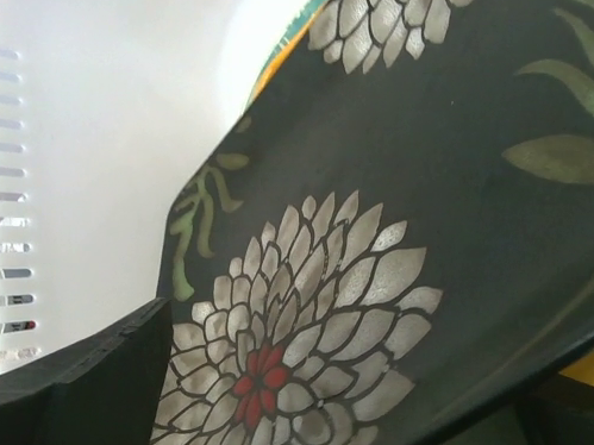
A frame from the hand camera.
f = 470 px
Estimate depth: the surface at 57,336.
Depth: 203 mm.
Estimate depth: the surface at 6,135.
Depth: 211 mm.
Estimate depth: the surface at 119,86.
Depth: 251 mm.
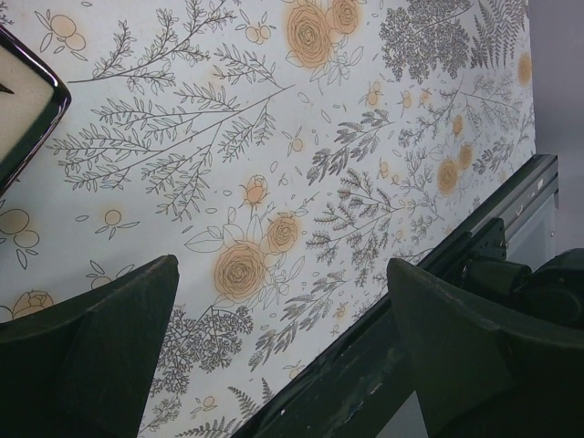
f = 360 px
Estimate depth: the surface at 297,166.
Depth: 260 mm.
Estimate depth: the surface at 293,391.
Depth: 291 mm.
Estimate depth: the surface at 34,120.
Depth: 134 mm.
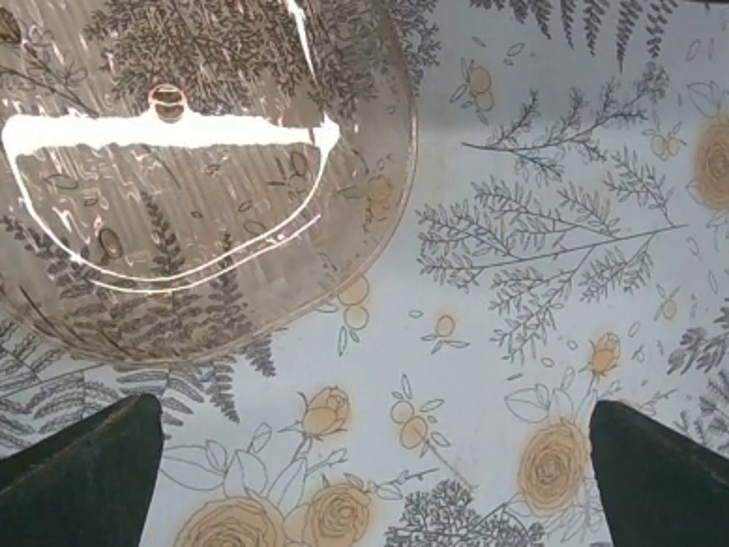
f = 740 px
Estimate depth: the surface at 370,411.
Depth: 265 mm.
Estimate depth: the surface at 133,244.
Depth: 221 mm.
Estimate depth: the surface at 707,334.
Depth: 362 mm.
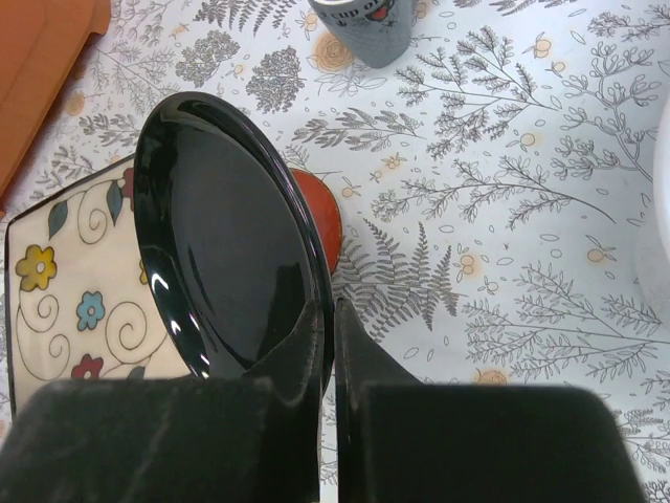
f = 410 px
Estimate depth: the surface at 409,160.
Depth: 312 mm.
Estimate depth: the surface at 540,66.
Depth: 286 mm.
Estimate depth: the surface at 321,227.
Depth: 306 mm.
